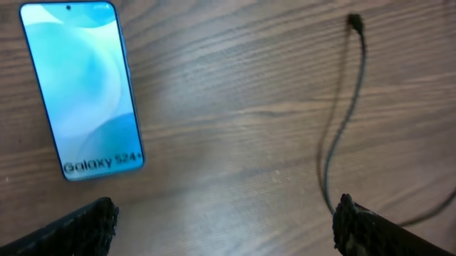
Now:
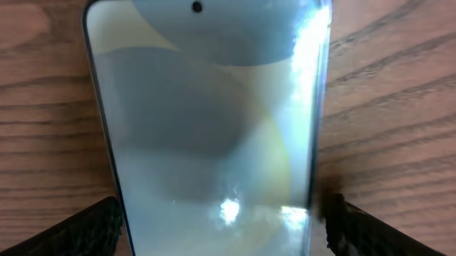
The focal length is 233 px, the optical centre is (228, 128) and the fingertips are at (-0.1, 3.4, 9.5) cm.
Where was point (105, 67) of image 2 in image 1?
[31, 32]
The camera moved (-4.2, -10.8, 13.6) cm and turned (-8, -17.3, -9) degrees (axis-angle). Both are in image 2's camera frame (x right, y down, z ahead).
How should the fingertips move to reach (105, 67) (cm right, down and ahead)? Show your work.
Match in image 1: (31, 32)
Lens distortion: small
Corrected for the turn = (31, 32) rotated by (8, 17.3, 9) degrees = (137, -10)
Parallax in y = -10 - 67 = -77 px
Pixels from centre = -10 - 128 = -138 px
Depth = (focal length * move down - pixels from centre * move ahead) / parallax = (233 * (-10.8) - (-138) * 13.6) / (-77) = (-2516.4 - (-1876.8)) / (-77) = -639.6 / (-77) = 8.3 cm
Right of the camera = (x - centre x) * depth / focal length = (105 - 228) * 8.3 / 233 = -4.4 cm
Down from the camera = (y - centre y) * depth / focal length = (67 - 128) * 8.3 / 233 = -2.2 cm
From the fingertips = (right, down, depth) - fingertips = (-4.4, -2.2, 8.3) - (-0.1, 3.4, 9.5) = (-4.3, -5.6, -1.2) cm
Would closing now pinch that exact spot? no
